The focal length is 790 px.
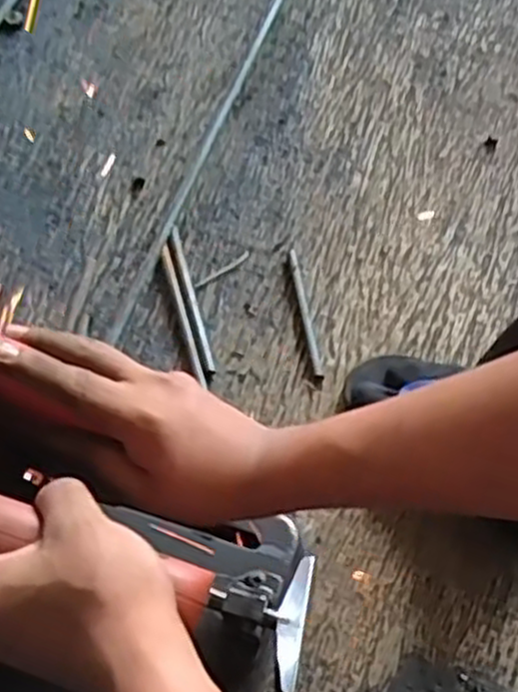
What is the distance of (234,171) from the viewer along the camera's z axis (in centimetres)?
93.2

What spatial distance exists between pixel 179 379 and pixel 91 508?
0.11 metres

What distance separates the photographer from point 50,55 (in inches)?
40.30

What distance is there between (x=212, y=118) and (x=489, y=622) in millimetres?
641

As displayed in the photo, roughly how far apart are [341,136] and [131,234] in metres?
0.27

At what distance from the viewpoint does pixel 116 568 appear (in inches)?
12.84

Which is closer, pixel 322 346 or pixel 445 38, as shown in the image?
pixel 322 346

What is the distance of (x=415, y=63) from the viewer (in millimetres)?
980

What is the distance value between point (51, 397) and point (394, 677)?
456 millimetres

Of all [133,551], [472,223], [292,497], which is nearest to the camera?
[133,551]

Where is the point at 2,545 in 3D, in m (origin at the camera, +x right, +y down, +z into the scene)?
(-0.112, 0.089, 0.348)

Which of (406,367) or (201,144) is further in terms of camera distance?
(201,144)

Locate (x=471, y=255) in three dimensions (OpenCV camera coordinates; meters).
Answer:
(0.235, -0.098, 0.867)

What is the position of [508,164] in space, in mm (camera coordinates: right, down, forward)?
(287, -206, 910)

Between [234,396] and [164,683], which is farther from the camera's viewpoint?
[234,396]

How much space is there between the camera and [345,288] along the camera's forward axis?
0.86m

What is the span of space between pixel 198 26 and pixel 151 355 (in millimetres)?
442

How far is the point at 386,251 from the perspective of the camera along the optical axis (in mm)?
878

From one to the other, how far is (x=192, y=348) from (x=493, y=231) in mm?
358

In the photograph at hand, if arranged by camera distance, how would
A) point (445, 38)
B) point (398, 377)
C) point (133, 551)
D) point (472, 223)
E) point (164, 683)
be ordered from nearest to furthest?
point (164, 683) < point (133, 551) < point (398, 377) < point (472, 223) < point (445, 38)

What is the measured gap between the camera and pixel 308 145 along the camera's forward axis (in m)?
0.94

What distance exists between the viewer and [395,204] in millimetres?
901

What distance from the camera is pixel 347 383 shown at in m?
0.78
